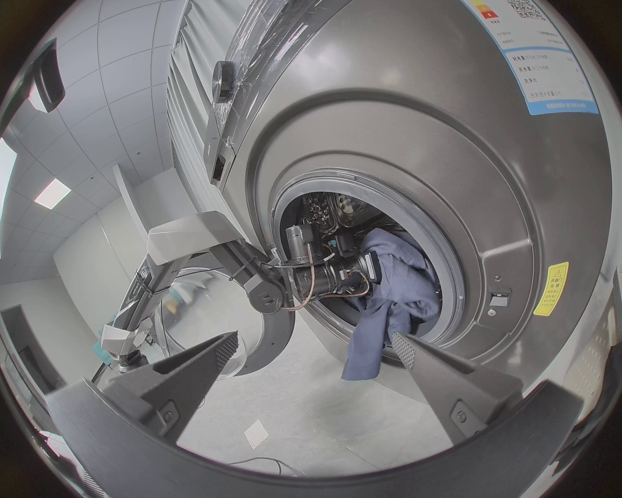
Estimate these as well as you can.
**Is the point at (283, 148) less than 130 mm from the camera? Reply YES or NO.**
NO.

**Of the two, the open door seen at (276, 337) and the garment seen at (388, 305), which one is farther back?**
The open door.

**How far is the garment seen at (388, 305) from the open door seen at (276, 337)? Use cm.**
Approx. 31.3 cm.

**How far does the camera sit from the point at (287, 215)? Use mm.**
Approx. 276 mm.

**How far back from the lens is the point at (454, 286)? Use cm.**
Approx. 12.3 cm.

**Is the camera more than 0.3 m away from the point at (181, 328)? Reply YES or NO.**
YES.

